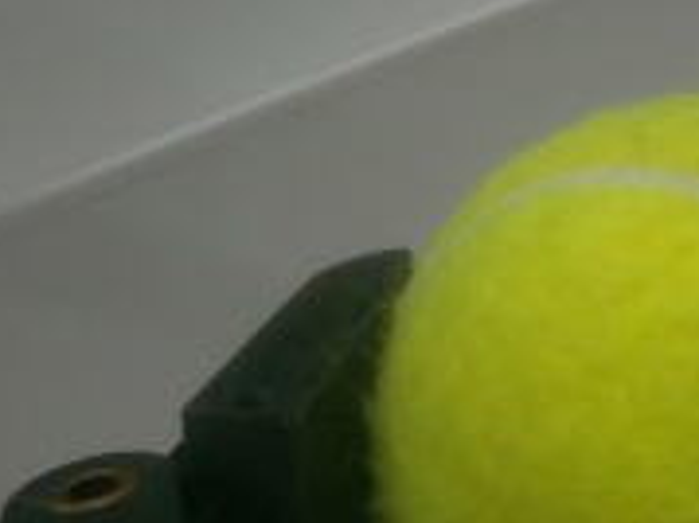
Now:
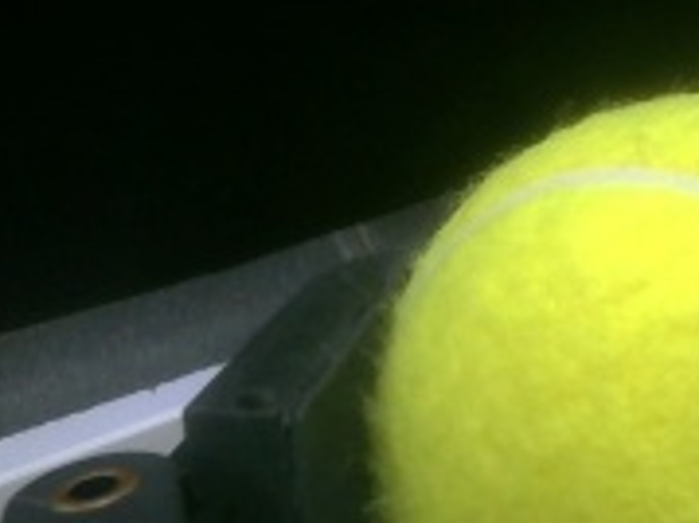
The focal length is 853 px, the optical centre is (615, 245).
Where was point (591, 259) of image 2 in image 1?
moved
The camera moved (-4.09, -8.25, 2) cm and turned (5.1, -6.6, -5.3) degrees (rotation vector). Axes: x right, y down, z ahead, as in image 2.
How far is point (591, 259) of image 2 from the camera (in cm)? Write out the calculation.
Same point in image 1: it moved, so can't triangulate
Depth ≈ 6.9 cm
